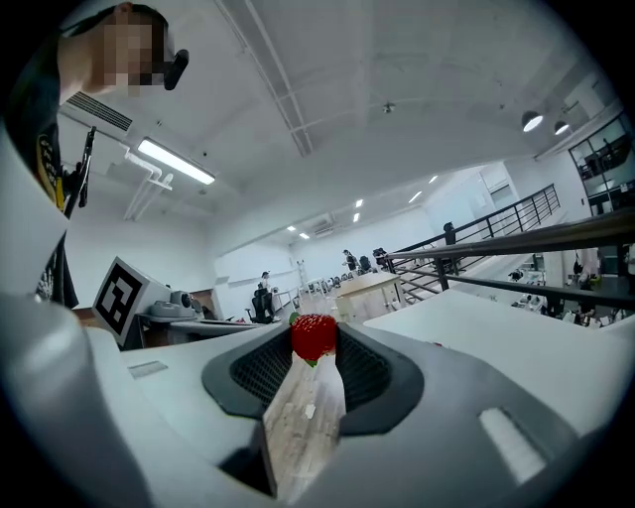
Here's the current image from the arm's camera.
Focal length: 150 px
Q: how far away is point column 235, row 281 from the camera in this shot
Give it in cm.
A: approximately 371.5 cm
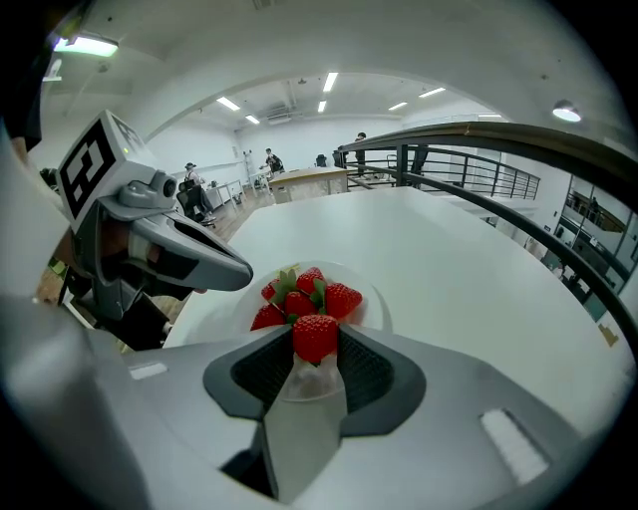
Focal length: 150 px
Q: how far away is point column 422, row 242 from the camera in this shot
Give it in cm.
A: approximately 22.5 cm
